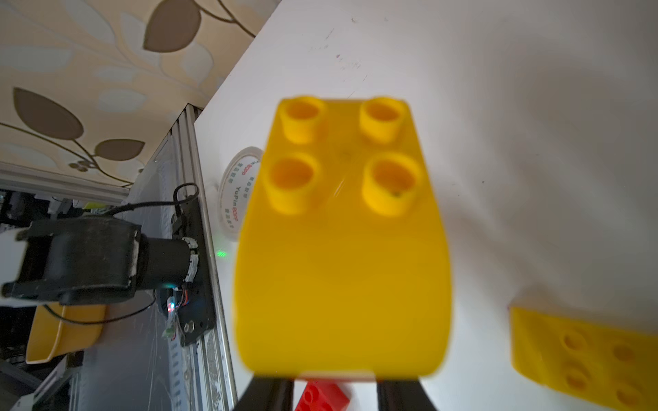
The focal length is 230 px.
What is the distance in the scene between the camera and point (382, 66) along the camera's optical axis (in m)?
0.220

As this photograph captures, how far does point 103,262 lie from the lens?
23.6 centimetres

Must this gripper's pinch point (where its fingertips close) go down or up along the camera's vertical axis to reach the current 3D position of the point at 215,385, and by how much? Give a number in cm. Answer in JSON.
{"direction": "down", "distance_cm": 14.7}

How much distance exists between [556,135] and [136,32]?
553mm

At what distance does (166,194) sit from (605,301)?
569 mm

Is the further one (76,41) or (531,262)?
(76,41)

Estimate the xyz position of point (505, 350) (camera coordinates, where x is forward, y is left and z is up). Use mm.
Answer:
(136, -101, -82)

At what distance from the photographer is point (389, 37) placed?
0.221m

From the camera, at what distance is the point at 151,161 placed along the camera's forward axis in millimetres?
531

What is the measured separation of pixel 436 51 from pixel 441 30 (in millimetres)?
18

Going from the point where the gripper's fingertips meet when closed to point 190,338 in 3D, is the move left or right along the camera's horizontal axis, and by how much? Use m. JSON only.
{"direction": "left", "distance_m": 0.186}

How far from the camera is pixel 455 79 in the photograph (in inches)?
7.11

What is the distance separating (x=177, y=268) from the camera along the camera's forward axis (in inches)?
12.06

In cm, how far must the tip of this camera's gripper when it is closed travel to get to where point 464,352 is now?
10.4

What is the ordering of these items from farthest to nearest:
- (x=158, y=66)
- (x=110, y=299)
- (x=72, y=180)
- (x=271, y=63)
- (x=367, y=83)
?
(x=72, y=180) → (x=158, y=66) → (x=271, y=63) → (x=110, y=299) → (x=367, y=83)

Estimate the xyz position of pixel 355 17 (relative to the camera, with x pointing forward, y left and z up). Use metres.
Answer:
(0.250, -0.023, 0.187)

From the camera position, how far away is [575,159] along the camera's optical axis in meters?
0.135

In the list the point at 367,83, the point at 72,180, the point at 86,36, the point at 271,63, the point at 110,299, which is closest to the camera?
the point at 367,83

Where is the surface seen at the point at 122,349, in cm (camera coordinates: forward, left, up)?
(41.6, 38.4, -25.0)

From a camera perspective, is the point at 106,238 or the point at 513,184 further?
the point at 106,238

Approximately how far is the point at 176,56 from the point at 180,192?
0.756ft

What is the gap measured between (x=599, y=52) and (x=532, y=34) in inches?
1.54

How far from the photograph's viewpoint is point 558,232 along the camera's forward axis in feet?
0.435

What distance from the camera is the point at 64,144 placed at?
0.457 m

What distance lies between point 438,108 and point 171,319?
16.10 inches

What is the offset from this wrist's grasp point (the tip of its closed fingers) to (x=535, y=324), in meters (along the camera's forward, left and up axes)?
(0.024, -0.104, -0.009)
